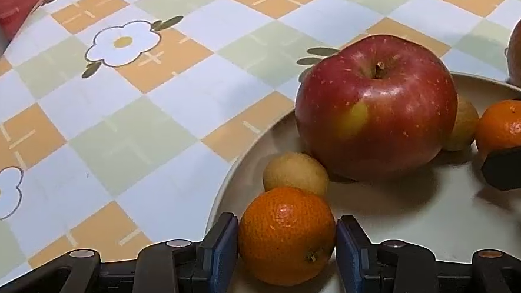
Ranking the tangerine at <288, 226> and the small yellow fruit at <288, 170> by distance from the camera, which comes out farther?
A. the tangerine B. the small yellow fruit
=> B
How wide is the big red apple at <376, 109>, so I know how far to open the claw?
A. 47 mm B. 68 mm C. 97 mm D. 33 mm
=> B
Quick one: depth of the big red apple at <376, 109>?
A. 89 mm B. 162 mm C. 49 mm D. 294 mm
=> B
